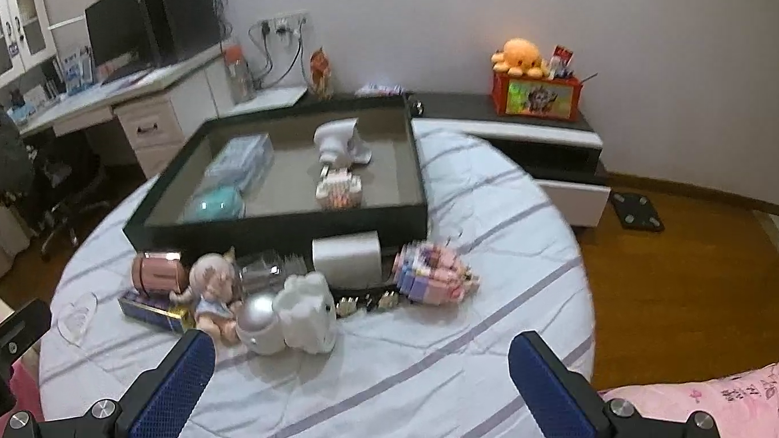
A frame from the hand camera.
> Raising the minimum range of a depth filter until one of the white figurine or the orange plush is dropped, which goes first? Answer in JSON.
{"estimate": "the white figurine"}
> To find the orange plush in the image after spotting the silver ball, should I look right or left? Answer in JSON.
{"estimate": "right"}
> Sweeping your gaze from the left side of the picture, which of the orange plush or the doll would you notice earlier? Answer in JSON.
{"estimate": "the doll"}
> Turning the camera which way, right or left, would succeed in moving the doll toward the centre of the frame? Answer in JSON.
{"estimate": "left"}
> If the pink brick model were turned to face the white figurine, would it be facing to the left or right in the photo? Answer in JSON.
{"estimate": "left"}
